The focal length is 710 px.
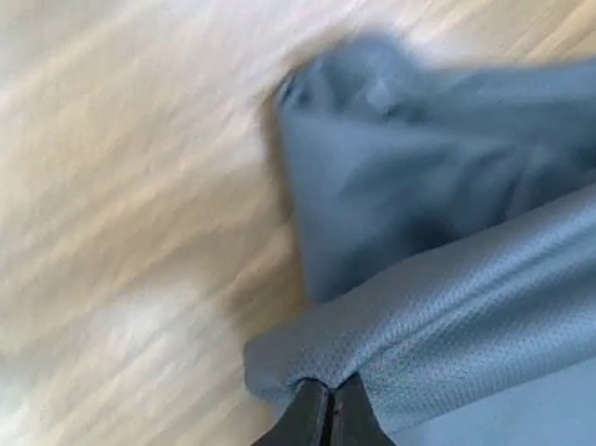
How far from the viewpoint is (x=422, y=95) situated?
0.207 meters

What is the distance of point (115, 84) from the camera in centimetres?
18.4

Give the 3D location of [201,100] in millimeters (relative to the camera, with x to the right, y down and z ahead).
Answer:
(-24, -31, 191)

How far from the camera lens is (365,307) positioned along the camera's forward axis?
147 millimetres

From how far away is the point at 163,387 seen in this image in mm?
206

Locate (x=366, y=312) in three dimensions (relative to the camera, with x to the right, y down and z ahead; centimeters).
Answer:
(1.4, 1.8, 14.4)

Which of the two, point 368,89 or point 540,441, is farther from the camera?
point 540,441

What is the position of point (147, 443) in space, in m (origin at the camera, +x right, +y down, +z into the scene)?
(-0.044, 0.065, 0.208)

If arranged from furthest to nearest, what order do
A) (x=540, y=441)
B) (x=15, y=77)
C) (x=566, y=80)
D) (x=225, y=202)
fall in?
(x=540, y=441) → (x=566, y=80) → (x=225, y=202) → (x=15, y=77)

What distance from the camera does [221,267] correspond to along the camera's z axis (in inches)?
7.98

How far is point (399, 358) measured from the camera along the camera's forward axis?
144mm

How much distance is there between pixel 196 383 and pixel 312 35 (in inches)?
4.07

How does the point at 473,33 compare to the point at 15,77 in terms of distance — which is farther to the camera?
the point at 473,33

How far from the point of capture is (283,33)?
19.3cm

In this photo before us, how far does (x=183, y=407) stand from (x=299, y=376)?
0.080 metres

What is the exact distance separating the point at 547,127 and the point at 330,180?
0.076 metres

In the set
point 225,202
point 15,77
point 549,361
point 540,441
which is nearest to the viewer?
point 549,361

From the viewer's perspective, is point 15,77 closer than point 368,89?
Yes

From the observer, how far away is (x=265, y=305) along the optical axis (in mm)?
210

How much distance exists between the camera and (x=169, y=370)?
0.672 ft

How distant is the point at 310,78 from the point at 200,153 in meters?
0.035

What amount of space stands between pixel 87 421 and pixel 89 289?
3.9 cm

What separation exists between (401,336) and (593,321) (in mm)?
46
